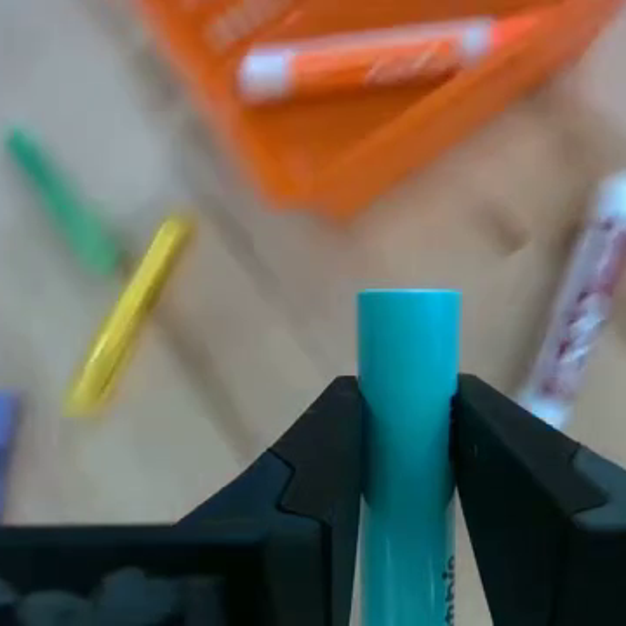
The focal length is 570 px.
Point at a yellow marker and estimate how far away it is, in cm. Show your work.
Position in the image: (112, 348)
Opposite edges: (78, 414), (178, 220)
Size in the image = √((178 − 78)² + (414 − 220)²) = 218 px
Actual size ≈ 8.5 cm
Distance from the camera = focal length × actual size / size in the image = 570 × 8.5 / 218 = 22.2 cm
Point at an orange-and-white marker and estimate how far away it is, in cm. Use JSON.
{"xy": [406, 54], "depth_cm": 21.1}
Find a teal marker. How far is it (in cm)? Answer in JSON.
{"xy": [409, 319], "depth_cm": 9.9}
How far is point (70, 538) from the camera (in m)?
0.034
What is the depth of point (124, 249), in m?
0.234
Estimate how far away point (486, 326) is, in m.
0.204
